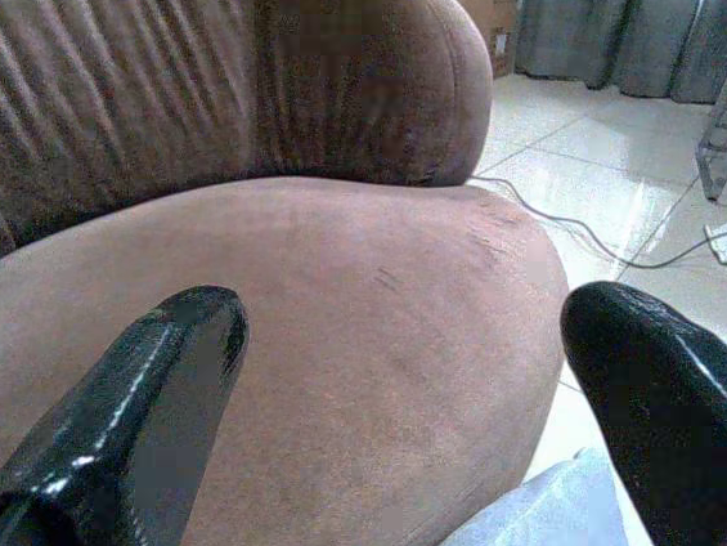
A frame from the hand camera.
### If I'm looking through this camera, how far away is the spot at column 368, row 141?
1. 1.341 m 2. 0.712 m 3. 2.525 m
2

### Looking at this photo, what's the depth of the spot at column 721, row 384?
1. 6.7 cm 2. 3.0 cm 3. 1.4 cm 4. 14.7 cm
1

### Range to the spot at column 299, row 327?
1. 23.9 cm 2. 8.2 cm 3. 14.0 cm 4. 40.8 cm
4

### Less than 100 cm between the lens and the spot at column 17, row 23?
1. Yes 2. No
1

